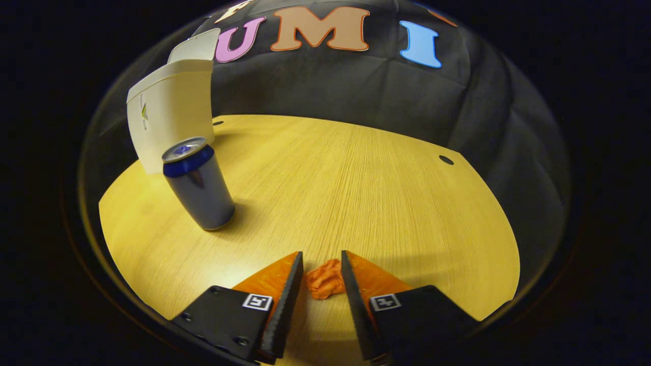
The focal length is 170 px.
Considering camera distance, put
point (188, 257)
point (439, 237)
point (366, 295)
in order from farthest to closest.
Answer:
point (439, 237) → point (188, 257) → point (366, 295)

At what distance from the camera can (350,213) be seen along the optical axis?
0.22m

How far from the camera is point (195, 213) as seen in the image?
0.480 feet

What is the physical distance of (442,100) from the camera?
381 mm

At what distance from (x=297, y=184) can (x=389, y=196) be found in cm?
14.5

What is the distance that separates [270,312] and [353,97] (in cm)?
65.0

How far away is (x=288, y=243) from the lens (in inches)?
6.92

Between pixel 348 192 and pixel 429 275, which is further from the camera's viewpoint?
pixel 348 192

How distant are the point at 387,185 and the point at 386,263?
6.29 inches

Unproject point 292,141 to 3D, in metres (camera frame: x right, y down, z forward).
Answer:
(-0.066, -0.156, 0.374)

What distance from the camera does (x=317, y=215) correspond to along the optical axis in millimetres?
209

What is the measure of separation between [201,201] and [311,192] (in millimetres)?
149

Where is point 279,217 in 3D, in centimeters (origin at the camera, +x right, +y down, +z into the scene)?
(-5.0, 2.6, 20.1)

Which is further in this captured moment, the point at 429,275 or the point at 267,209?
the point at 267,209

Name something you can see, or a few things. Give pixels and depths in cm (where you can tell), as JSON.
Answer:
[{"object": "blue pop can", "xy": [198, 188], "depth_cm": 12.9}, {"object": "white bin", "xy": [173, 117]}, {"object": "wooden table", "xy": [381, 193], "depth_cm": 25.4}, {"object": "small crumpled orange paper", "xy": [325, 279], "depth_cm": 13.4}]

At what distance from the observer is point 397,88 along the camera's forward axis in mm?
413

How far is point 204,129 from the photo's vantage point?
11.61 inches

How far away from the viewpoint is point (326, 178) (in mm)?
269
